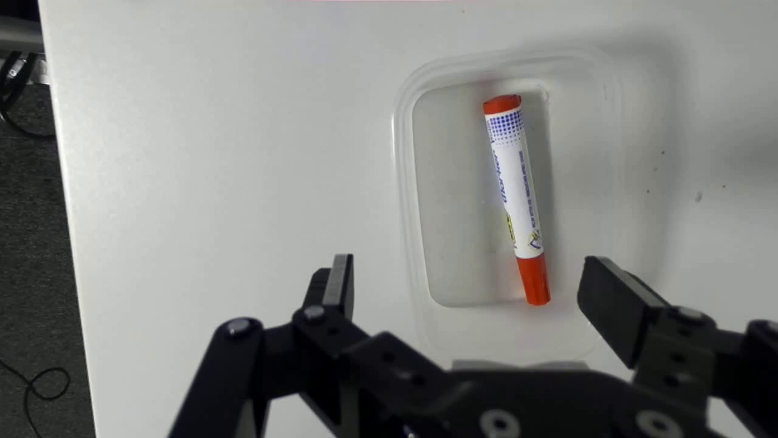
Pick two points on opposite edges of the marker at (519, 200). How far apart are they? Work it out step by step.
Actual span: about 1.9 cm
Endpoints: (503, 203), (535, 198)
Span in pixels = sqrt((535 - 503)^2 + (203 - 198)^2) = 32 px
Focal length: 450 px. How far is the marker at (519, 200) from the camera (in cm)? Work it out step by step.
Depth = focal length * actual span / span in pixels = 450 * 1.9 / 32 = 26.7 cm
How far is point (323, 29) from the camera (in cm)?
24.3
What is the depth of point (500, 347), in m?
0.310
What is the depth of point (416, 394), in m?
0.084
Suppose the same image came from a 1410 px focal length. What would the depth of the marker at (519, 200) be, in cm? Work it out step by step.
Depth = focal length * actual span / span in pixels = 1410 * 1.9 / 32 = 83.7 cm
